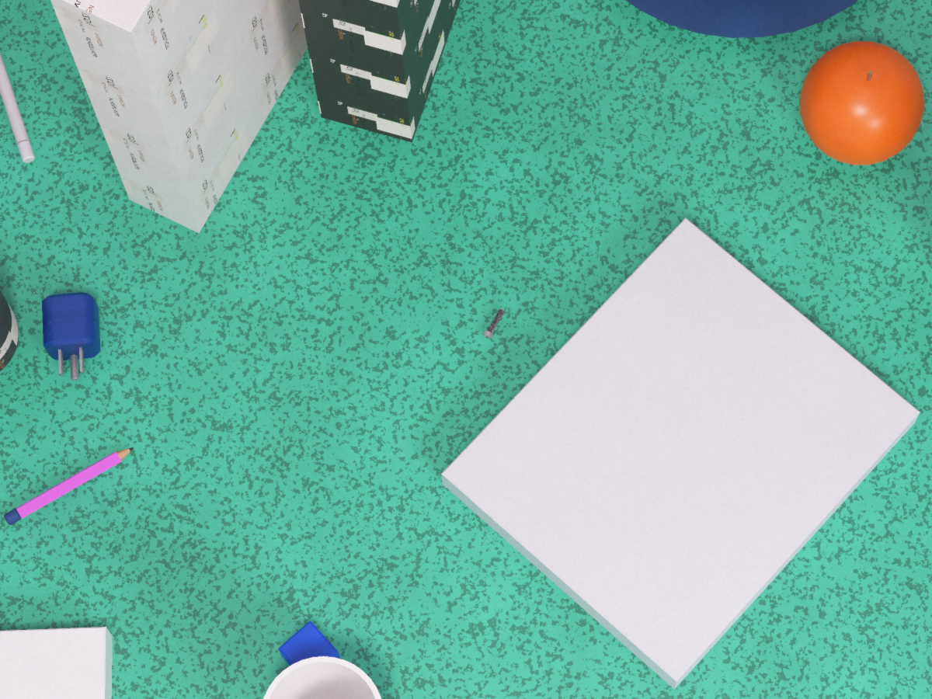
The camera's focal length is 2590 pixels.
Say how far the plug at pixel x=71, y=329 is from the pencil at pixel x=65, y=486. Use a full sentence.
The distance from the plug at pixel x=71, y=329 to the pencil at pixel x=65, y=486 is 0.09 m.
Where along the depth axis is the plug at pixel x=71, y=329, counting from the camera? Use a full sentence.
The range from the camera to the plug at pixel x=71, y=329 is 1.56 m.
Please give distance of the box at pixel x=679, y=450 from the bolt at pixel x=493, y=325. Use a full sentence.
The straight-line distance between the box at pixel x=679, y=450 and the bolt at pixel x=493, y=325 is 0.14 m.
